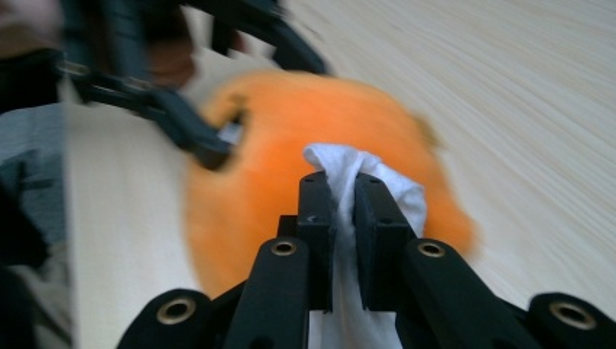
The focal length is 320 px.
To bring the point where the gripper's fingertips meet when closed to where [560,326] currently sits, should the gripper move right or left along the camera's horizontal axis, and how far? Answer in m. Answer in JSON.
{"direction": "right", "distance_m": 0.031}

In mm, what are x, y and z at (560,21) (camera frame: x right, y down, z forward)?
(268, -163, 333)

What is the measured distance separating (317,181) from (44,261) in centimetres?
40.2

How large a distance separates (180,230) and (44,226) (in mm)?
1141

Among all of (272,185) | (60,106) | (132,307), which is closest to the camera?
(272,185)

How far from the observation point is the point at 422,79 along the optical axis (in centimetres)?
28.9

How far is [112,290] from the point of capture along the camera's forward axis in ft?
0.61

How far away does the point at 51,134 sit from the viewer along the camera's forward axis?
1.30 metres

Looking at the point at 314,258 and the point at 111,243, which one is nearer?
the point at 314,258

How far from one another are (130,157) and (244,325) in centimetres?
24.6

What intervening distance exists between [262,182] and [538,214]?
0.19 m

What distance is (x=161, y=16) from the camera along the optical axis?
0.551 feet

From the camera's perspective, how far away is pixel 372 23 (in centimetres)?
35.6

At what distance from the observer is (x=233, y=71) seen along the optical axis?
1.035ft

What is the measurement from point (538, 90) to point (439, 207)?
0.24 meters

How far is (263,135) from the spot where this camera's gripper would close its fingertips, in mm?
37

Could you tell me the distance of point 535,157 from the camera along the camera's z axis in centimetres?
22.5

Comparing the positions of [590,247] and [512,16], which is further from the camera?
[512,16]

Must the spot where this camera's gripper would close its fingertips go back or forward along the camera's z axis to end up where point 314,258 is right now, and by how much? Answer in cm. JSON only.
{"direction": "back", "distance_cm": 4.0}

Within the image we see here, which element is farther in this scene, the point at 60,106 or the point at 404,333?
the point at 60,106

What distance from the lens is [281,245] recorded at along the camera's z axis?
0.07 m

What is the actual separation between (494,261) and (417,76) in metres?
0.18

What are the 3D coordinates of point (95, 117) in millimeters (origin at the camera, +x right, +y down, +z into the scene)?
(-194, -52, 286)

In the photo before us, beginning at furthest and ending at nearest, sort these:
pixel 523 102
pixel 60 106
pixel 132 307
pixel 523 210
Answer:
1. pixel 60 106
2. pixel 523 102
3. pixel 523 210
4. pixel 132 307

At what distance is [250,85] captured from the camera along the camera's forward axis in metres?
0.14

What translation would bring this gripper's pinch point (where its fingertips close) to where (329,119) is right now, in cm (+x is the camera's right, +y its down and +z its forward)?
(0.0, -2.8, 1.4)

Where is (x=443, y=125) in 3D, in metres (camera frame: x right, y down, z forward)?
(0.108, -0.038, 0.250)
